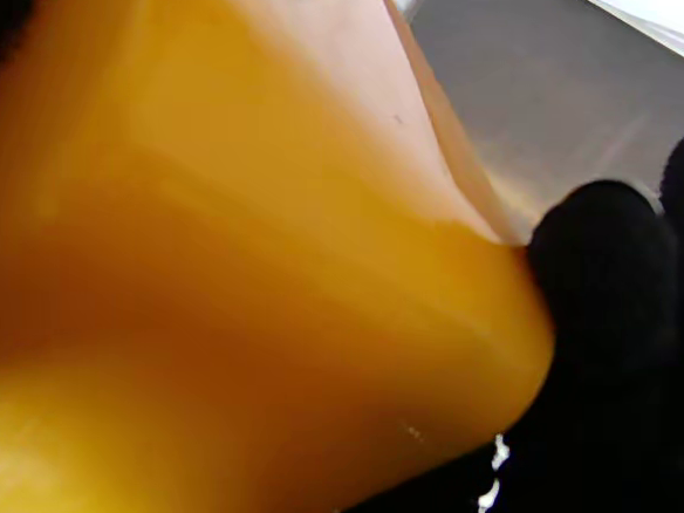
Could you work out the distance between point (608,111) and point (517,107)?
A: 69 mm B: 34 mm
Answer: A
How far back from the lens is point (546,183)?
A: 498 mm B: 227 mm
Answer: A
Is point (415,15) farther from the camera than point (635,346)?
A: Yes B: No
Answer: A
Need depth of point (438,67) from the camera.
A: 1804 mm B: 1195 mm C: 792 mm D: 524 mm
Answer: D
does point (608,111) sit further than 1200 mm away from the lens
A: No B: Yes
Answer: A
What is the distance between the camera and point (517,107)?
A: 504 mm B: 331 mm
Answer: A
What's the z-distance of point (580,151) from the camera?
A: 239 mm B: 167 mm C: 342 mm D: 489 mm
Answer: D
